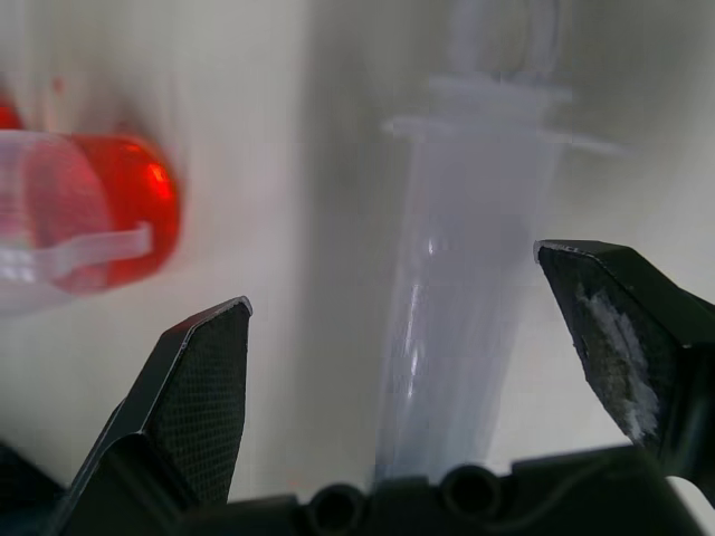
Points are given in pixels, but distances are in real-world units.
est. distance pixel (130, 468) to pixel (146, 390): 0.4 inches
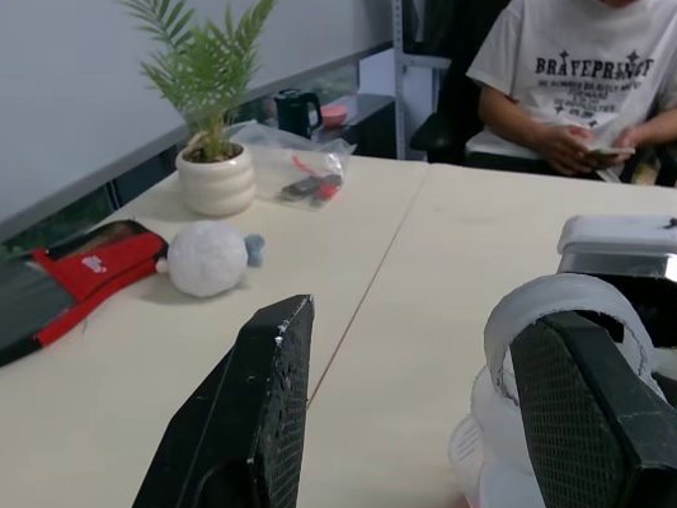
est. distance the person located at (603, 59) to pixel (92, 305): 46.7 inches
